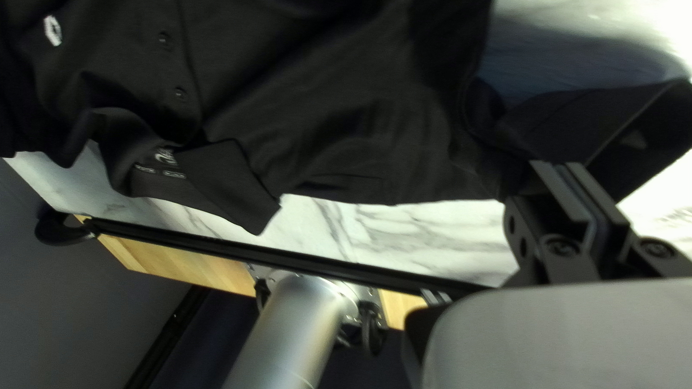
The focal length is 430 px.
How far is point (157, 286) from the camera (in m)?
0.849
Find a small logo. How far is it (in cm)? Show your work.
Pixel: (51, 23)
Edges: (51, 15), (55, 46)
Span in the image = √((55 − 51)² + (46 − 15)²) = 31 px
True span ≈ 2.3 cm
Depth = focal length × true span / span in the image = 430 × 2.3 / 31 = 31.9 cm
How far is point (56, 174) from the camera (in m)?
0.532
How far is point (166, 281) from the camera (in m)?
0.871
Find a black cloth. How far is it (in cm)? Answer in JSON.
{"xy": [261, 83], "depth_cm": 31.0}
